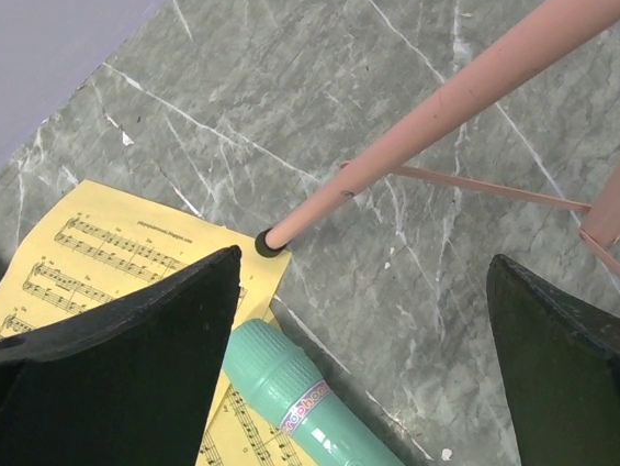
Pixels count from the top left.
How far in the gripper's pointing direction does the pink leg at pixel <575, 25> lie beyond the fingertips?
About 15 millimeters.
How far in the gripper's pointing direction does the yellow sheet music at pixel <110, 241> lie beyond the fingertips?
About 126 millimeters.
How far in the gripper's pointing direction does the mint-green tube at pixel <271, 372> lie beyond the fingertips?
About 19 millimeters.
how far sideways is the pink leg at pixel <575, 25> from the tool tip
Right by 48 millimeters.
Checking alignment with the yellow sheet music at pixel <110, 241>: does the arm go left or right?
Left.
